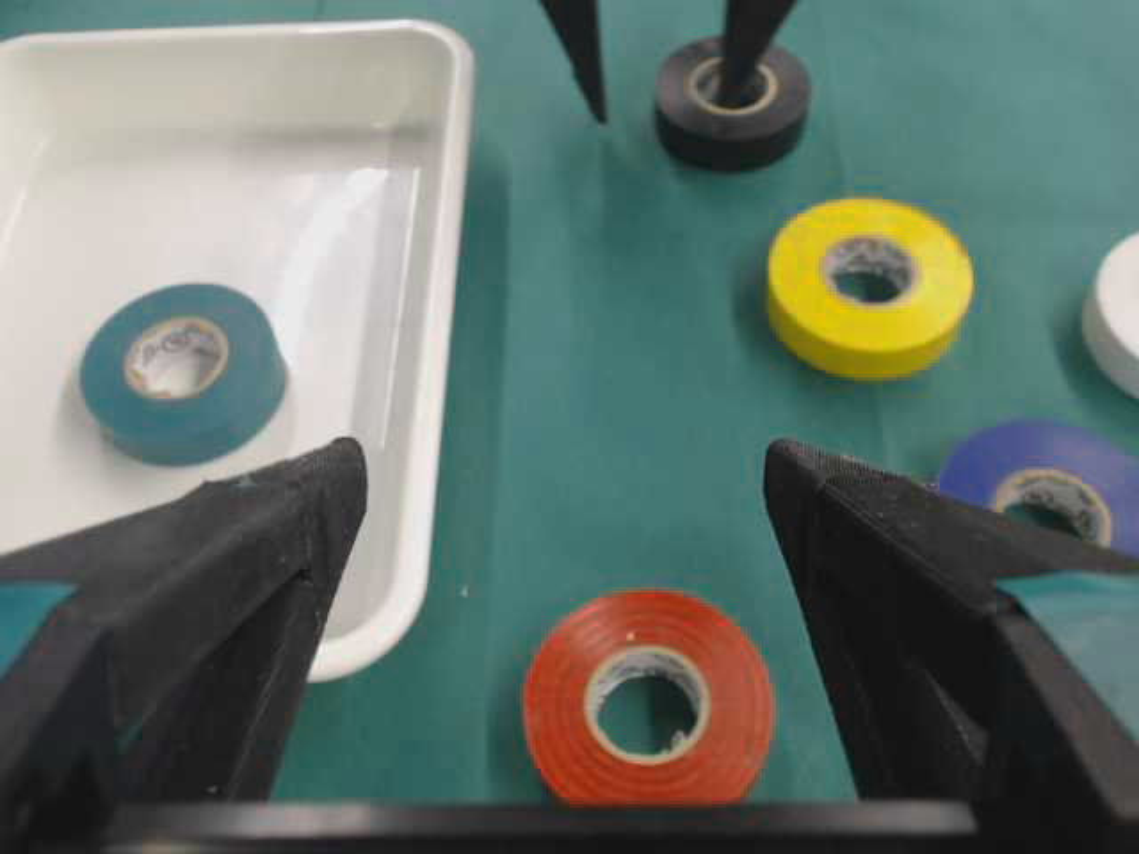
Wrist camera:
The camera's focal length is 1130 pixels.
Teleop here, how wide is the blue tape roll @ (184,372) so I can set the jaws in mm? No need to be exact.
68 mm

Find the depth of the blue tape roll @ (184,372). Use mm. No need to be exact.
429 mm

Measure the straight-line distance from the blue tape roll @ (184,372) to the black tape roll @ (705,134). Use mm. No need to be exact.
230 mm

